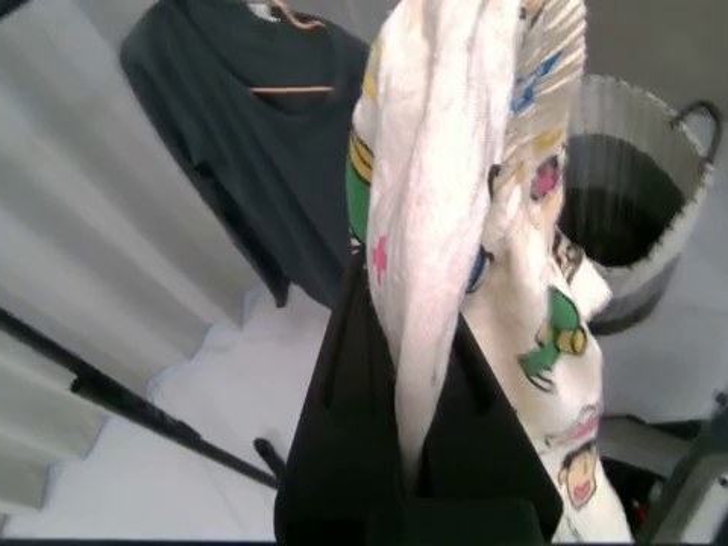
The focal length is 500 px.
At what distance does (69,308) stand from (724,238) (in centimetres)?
169.6

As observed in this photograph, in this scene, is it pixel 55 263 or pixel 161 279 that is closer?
pixel 55 263

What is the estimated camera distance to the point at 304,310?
1531 mm

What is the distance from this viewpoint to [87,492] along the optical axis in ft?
4.495

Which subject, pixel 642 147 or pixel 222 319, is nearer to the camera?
pixel 642 147

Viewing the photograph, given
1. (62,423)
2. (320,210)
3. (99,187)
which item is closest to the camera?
(320,210)

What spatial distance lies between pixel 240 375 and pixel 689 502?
4.104 feet

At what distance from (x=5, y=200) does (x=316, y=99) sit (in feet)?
2.731

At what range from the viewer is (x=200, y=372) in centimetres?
151.1

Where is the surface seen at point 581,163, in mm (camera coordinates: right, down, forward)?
(555, -281, 1274)

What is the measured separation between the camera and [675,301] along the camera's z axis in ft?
4.023

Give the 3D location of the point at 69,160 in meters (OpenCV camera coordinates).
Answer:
(-0.642, -0.246, 1.040)

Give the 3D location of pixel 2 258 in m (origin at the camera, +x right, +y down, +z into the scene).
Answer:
(-0.825, -0.033, 1.080)

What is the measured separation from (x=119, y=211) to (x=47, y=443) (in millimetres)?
729

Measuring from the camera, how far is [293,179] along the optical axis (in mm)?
693

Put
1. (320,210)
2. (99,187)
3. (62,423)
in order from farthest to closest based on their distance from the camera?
(62,423)
(99,187)
(320,210)

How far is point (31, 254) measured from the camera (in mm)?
1107

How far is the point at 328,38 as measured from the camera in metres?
0.535

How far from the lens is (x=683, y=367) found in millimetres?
1135

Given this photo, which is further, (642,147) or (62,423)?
(62,423)

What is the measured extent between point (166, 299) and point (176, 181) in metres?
0.380

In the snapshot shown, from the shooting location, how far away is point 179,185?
1244 mm

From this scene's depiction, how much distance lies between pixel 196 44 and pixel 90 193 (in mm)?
701
